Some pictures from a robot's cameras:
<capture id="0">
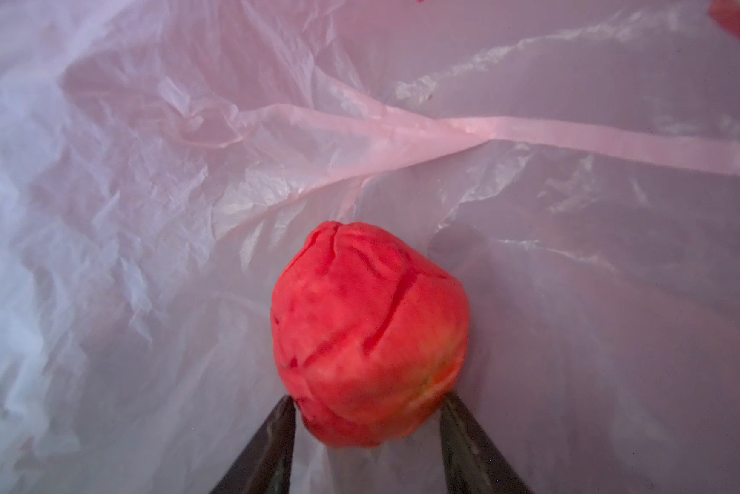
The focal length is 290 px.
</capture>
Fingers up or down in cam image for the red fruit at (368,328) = up
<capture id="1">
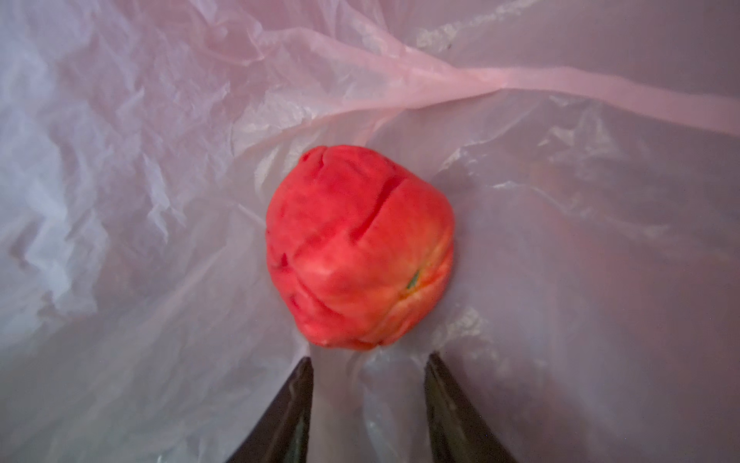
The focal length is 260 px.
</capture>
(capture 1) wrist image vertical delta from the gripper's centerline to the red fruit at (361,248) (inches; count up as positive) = 1.8
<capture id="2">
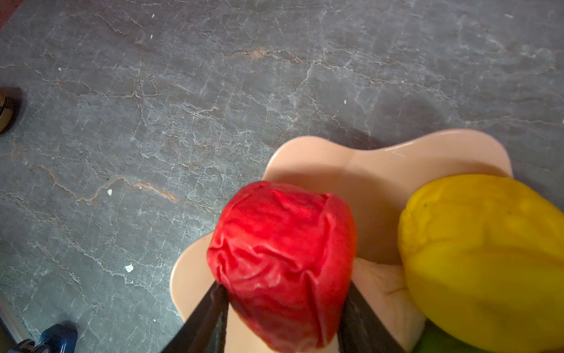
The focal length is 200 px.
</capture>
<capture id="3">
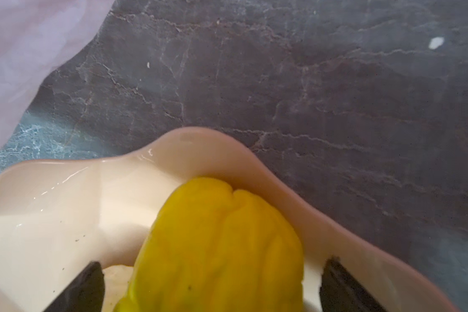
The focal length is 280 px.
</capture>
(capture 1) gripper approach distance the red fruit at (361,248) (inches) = 0.3
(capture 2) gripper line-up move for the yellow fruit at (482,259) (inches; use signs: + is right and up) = 3.2, 0.9
